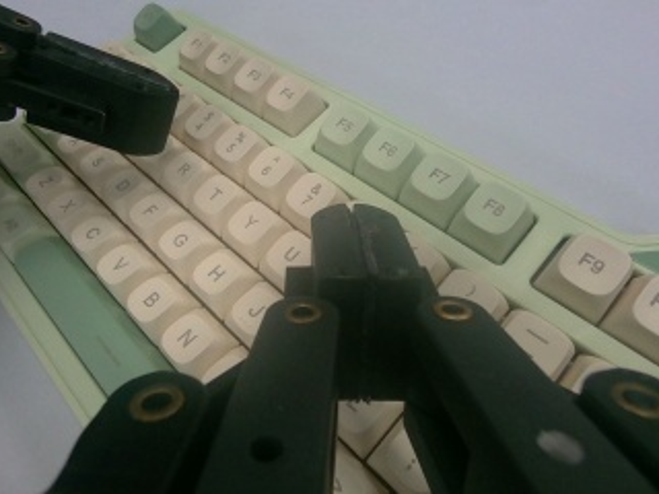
[request] Is distance camera to pixel column 379, row 143 smaller than 9 inches? Yes or no?
[reply] yes
[request] Is distance camera to pixel column 503, row 431 smaller than 1.4 inches? Yes or no?
[reply] no
[request] Is distance camera to pixel column 108, row 75 smaller than 10 inches? Yes or no?
[reply] yes
[request] Is distance camera to pixel column 268, row 48 smaller than 20 inches? Yes or no?
[reply] yes
[request] Is distance camera to pixel column 110, row 278 smaller than 3 inches? Yes or no?
[reply] no
